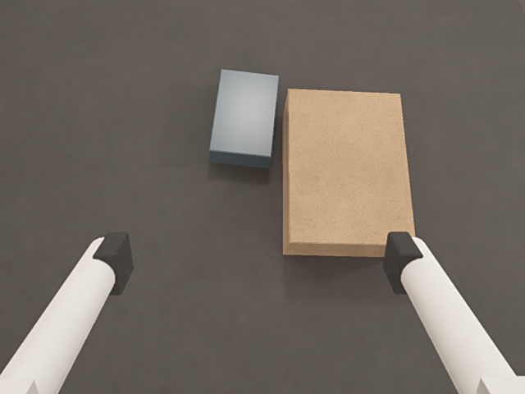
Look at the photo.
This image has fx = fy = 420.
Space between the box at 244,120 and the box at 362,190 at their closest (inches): 0.3 inches
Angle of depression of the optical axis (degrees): 71 degrees
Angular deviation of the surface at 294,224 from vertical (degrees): 89 degrees
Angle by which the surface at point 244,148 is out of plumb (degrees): 89 degrees
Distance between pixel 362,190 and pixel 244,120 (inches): 4.3 inches
